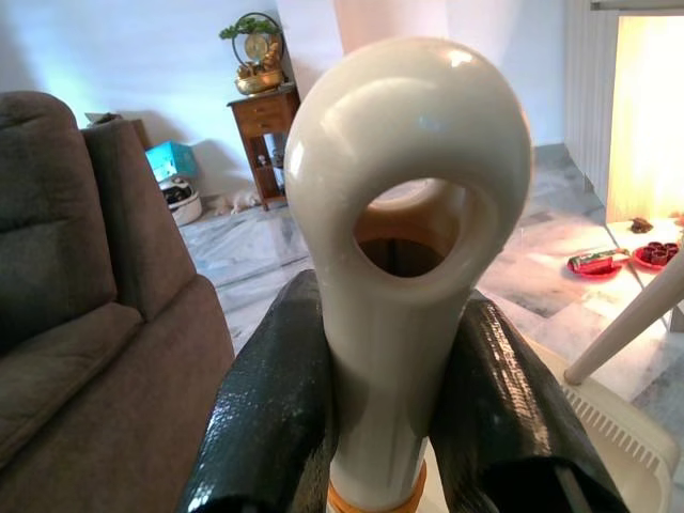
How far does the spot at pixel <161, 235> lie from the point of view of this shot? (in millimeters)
902
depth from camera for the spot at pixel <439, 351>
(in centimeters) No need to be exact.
7
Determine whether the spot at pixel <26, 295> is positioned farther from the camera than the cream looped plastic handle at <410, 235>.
yep
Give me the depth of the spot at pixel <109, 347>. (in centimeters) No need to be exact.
77
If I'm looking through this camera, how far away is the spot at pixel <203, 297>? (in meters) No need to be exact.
1.00
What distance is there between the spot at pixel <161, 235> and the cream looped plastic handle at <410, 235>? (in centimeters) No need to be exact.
92
